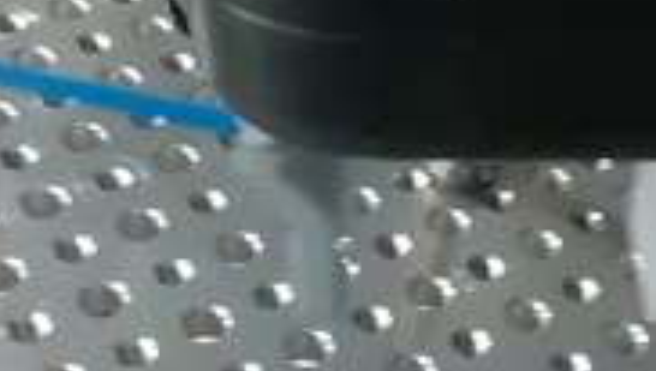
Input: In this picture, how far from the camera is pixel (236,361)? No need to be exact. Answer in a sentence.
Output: Its depth is about 20 centimeters.
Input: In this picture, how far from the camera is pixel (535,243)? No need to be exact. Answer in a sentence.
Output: Its depth is about 23 centimeters.
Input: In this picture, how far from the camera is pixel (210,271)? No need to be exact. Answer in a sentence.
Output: Its depth is about 22 centimeters.
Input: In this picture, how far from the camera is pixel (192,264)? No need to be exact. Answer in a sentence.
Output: Its depth is about 22 centimeters.
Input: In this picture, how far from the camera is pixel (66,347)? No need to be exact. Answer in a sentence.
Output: Its depth is about 20 centimeters.
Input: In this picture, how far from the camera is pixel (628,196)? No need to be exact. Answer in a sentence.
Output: Its depth is about 24 centimeters.
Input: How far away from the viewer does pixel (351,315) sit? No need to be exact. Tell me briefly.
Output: Estimated at 21 centimeters.
